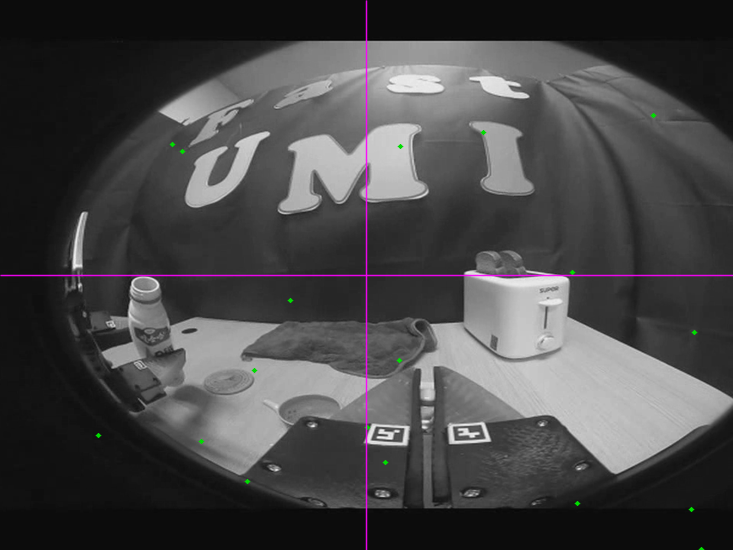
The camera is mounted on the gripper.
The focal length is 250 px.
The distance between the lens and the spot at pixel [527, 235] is 49 centimeters.
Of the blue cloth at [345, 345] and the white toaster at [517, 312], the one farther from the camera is the blue cloth.
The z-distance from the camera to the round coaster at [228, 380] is 34 centimeters.
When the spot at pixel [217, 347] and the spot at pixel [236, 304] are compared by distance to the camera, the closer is the spot at pixel [217, 347].
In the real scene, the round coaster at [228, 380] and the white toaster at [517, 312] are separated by 46 centimeters, point to point.
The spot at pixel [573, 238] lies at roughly 46 centimeters from the camera.
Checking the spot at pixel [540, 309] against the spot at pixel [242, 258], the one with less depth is the spot at pixel [540, 309].
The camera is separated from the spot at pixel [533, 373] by 26 centimeters.
